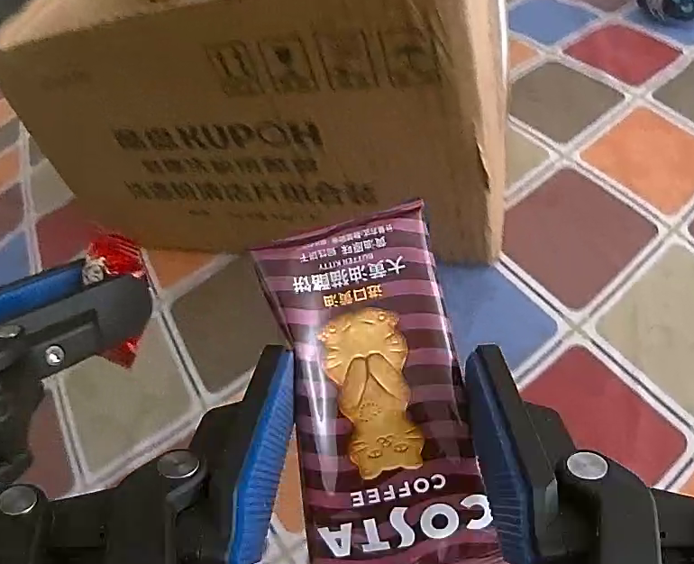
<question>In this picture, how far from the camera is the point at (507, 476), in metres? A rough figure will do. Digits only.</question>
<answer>0.08</answer>
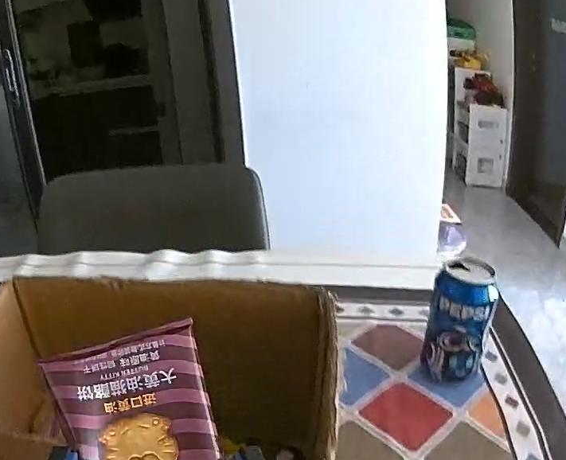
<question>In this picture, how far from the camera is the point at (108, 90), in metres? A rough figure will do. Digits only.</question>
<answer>3.24</answer>
